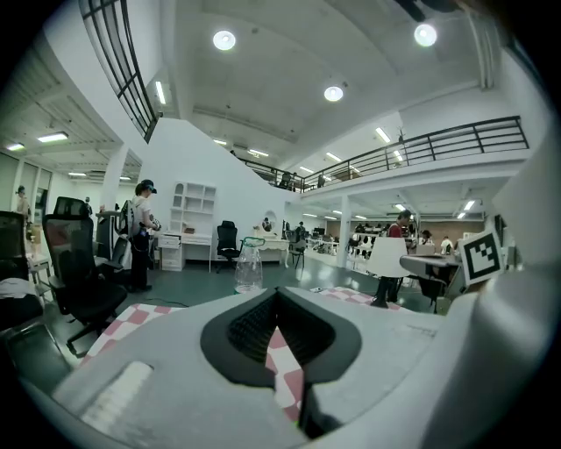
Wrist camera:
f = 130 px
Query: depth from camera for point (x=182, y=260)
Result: 248.0 cm
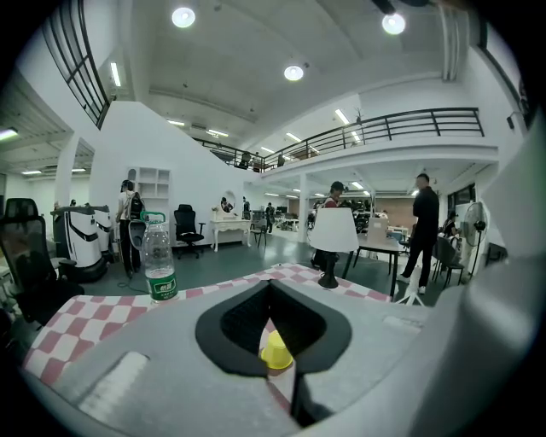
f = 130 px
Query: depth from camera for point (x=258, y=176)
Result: 583.5 cm
